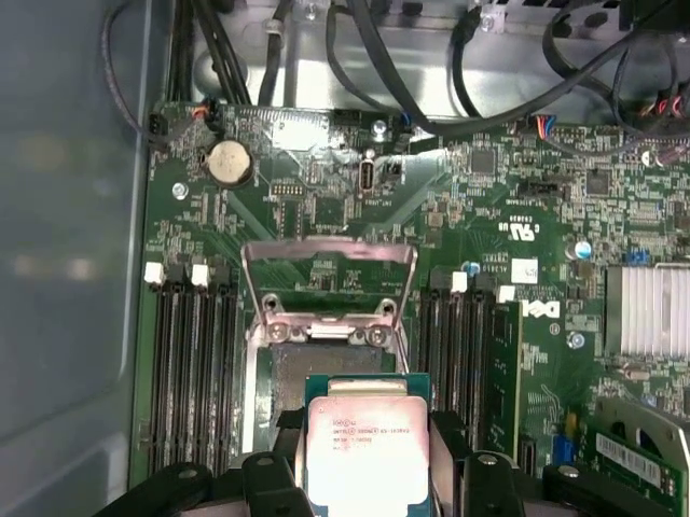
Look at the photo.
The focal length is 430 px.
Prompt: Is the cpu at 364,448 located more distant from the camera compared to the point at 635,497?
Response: Yes

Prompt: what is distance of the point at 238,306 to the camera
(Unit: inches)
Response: 8.1 inches

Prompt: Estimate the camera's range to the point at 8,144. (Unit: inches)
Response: 4.8 inches

